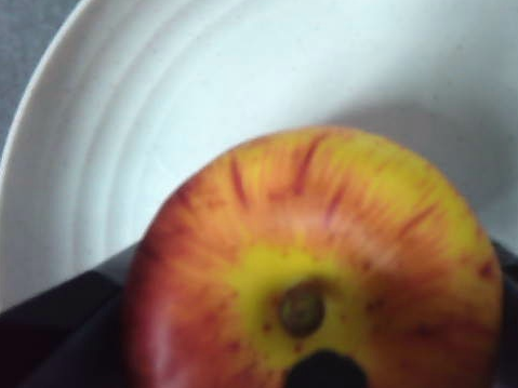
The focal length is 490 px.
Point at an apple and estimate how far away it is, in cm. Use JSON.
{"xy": [317, 239], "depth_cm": 7.7}
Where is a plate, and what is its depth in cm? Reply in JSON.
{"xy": [464, 17], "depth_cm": 13.0}
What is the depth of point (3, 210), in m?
0.123
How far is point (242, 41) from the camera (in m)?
0.133
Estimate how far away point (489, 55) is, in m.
0.134
